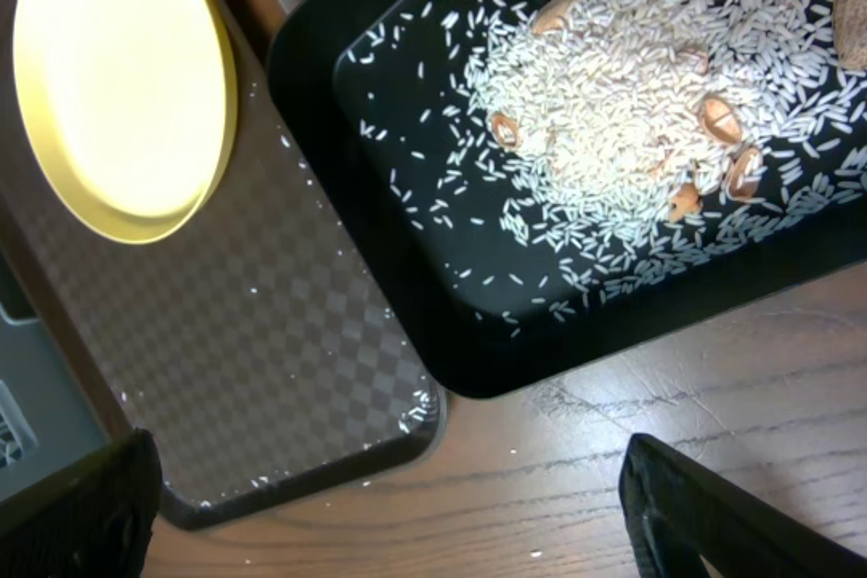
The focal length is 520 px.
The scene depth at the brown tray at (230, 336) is 13in.
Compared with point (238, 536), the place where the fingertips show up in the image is higher.
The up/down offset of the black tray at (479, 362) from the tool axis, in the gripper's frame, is 3in down.
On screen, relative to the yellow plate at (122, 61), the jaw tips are lower.
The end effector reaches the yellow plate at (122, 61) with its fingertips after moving 6in to the left, 3in up and 11in forward.
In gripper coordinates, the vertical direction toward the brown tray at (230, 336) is down.
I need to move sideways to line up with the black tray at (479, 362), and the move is 2in to the right.
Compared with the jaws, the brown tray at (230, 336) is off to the left.
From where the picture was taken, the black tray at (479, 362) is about 10in away.
